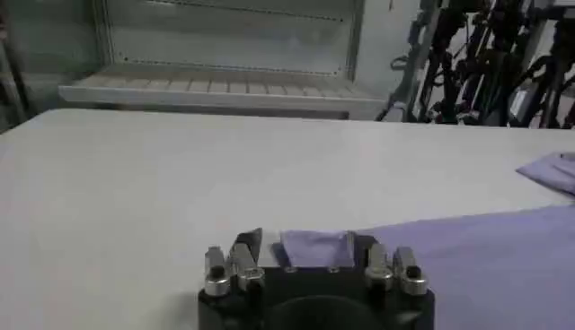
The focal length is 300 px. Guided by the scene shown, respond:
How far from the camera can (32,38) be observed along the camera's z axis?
0.68 m

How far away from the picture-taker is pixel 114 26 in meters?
0.96

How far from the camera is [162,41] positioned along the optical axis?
0.98 metres

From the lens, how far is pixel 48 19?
0.74 metres

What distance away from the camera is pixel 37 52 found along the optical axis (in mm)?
692

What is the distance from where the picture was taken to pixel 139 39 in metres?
0.97
